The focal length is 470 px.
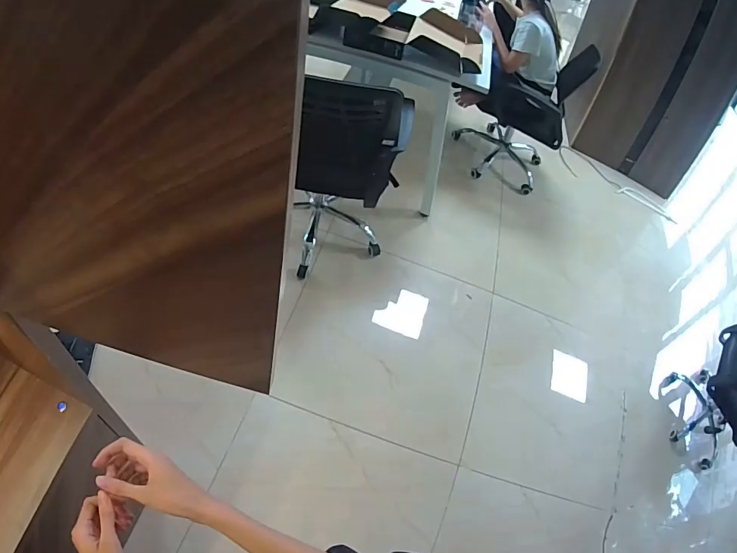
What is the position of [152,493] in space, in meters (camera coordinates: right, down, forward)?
(-0.221, 0.237, 0.423)

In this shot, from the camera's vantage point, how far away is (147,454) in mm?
451

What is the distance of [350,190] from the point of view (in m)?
1.48

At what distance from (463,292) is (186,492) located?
1.80m

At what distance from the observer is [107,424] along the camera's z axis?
0.80 m

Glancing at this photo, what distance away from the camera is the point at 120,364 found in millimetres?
1508

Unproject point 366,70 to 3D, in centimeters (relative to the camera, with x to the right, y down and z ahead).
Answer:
(3.0, -87.2, 185.9)

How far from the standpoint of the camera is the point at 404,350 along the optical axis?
74.68 inches

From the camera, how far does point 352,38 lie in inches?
64.90

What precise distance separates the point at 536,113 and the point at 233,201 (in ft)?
7.50

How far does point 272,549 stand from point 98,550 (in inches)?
7.63

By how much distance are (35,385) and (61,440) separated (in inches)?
5.37

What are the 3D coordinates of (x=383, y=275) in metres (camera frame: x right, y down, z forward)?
(0.067, -0.004, 2.069)

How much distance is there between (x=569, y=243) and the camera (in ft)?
7.90

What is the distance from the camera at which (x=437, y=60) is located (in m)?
1.62

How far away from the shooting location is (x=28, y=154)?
18.6 cm
